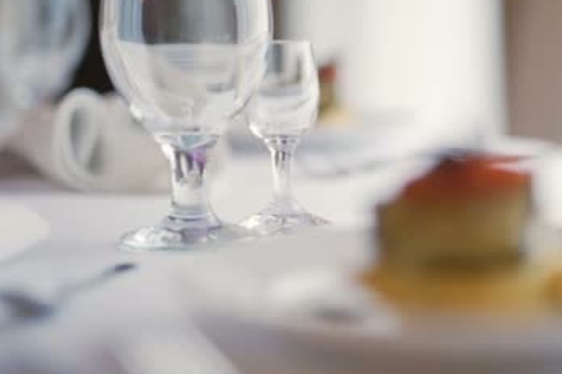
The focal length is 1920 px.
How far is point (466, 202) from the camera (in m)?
0.792
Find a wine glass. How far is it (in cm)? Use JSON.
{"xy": [184, 49], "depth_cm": 101.0}
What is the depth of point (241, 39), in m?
1.011
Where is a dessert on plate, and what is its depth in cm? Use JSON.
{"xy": [484, 249], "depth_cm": 79.4}
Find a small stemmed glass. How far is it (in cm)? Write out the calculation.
Location: (285, 130)
Opposite edges: (276, 233), (289, 41)
Span in pixels = √((289 - 276)² + (233 - 41)²) = 192 px
Physical span ≈ 11.3 cm
Depth = focal length · physical span / span in pixels = 1920 · 11.3 / 192 = 113.0 cm
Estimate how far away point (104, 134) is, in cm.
126.9
